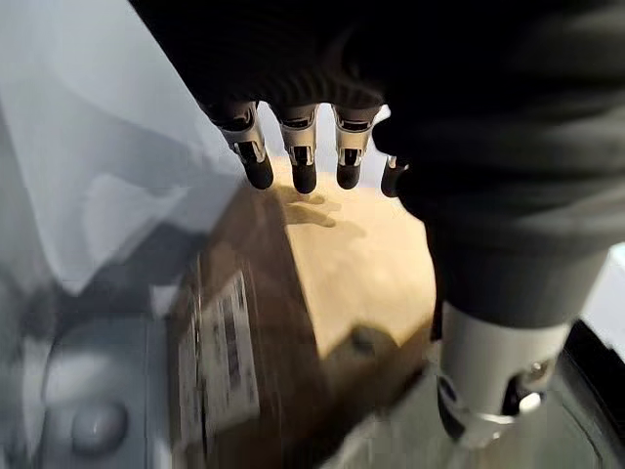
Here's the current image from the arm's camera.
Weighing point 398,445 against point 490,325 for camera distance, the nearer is point 490,325.
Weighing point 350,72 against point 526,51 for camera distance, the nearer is point 526,51.
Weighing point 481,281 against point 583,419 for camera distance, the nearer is point 481,281.
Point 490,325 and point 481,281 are 11 millimetres apart.
